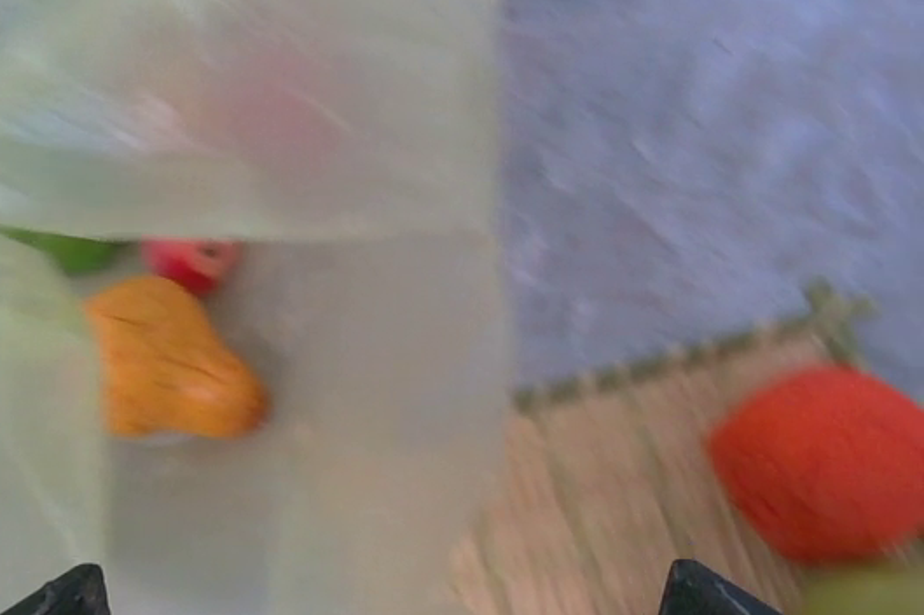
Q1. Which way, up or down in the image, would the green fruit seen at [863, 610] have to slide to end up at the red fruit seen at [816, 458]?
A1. up

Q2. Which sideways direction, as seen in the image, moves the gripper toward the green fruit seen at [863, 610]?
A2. right

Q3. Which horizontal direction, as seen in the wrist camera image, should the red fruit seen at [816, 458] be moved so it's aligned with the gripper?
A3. left

